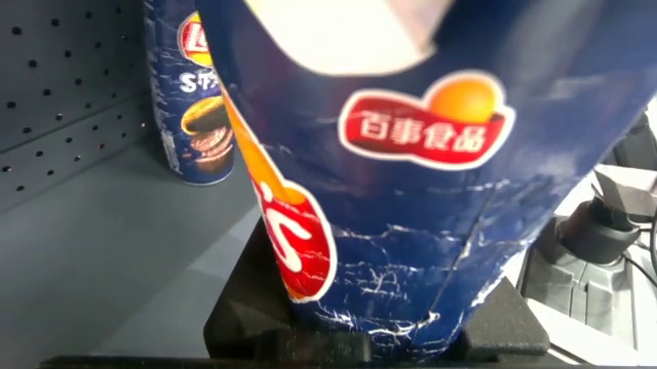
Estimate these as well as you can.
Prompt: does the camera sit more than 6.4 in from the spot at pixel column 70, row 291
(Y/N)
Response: Y

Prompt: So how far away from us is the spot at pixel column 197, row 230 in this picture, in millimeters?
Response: Approximately 319 mm.

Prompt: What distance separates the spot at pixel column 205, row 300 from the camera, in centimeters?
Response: 28 cm from the camera.

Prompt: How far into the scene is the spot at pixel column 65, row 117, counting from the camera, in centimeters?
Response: It's 29 cm away.

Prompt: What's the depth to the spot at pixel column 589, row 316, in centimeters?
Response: Close to 46 cm.

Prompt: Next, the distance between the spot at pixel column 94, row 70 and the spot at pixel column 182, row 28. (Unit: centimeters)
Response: Roughly 12 cm.

